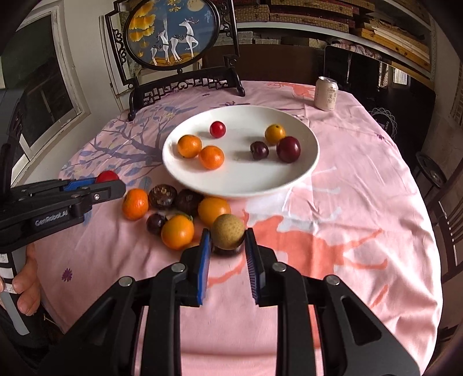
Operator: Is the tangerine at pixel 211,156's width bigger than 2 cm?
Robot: Yep.
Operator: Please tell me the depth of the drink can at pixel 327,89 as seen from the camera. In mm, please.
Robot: 359
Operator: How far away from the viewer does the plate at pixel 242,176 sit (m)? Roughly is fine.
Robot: 0.25
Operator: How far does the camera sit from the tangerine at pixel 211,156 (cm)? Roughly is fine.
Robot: 25
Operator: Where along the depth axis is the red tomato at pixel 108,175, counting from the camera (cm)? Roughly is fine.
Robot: 15
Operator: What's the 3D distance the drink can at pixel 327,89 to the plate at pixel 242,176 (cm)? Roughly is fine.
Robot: 35
